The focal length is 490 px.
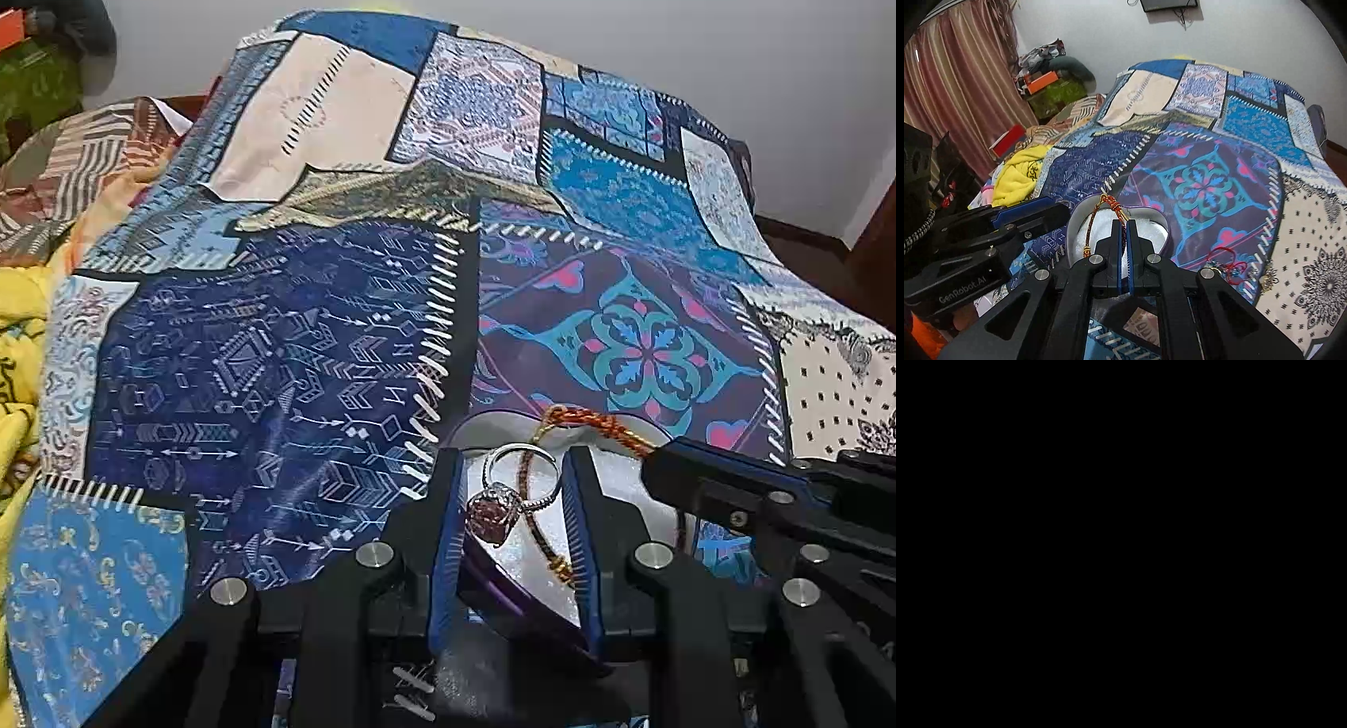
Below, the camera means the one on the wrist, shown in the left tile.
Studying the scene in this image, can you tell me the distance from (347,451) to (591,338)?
137mm

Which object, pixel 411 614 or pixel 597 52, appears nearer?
pixel 411 614

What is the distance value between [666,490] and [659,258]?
22.9 cm

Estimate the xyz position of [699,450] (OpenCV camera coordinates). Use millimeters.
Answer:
(77, 28, 135)

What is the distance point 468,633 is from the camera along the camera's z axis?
0.150 meters

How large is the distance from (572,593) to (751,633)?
0.085m

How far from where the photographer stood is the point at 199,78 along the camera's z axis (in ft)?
3.848

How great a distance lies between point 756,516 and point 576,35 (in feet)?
4.806

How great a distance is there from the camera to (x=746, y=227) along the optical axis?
0.579 metres

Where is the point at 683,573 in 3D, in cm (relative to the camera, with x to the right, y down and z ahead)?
(3.8, 3.6, 7.0)

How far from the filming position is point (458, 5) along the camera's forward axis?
1.084m

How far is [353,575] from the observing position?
3.08 inches

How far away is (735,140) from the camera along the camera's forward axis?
1.303 m

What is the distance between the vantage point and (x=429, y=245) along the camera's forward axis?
27.9 centimetres

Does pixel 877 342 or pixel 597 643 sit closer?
pixel 597 643

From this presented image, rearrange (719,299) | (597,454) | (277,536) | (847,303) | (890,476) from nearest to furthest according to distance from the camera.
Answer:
(890,476) < (277,536) < (597,454) < (719,299) < (847,303)

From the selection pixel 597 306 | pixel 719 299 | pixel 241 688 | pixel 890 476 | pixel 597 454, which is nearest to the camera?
pixel 241 688

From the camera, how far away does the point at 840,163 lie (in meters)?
1.381

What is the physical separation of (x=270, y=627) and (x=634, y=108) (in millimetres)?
771

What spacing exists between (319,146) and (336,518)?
16.00 inches

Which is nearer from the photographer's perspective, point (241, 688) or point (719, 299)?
point (241, 688)

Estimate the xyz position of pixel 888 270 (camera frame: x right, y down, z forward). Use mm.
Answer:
(1821, -379, 1390)

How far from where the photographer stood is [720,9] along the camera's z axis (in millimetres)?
1015
